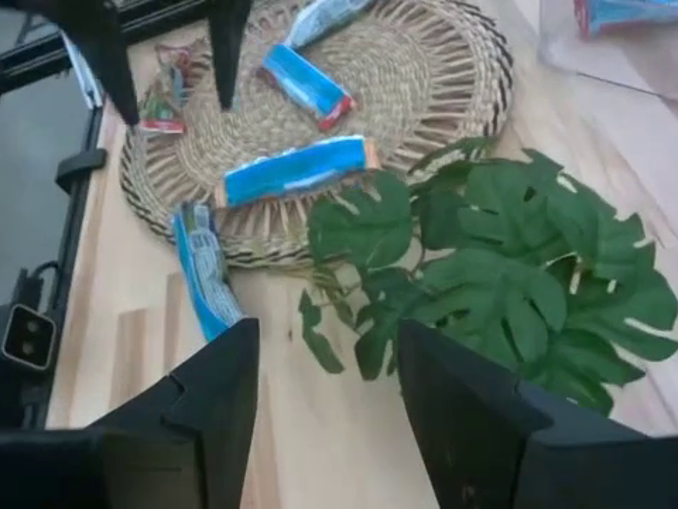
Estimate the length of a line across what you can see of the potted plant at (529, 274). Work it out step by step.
Real span ≈ 16.2 cm
Endpoints: (309, 243), (674, 295)
Span in pixels = √((674 − 309)² + (295 − 243)²) = 369 px
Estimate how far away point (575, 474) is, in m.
0.051
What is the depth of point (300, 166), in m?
0.371
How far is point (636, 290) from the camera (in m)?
0.168
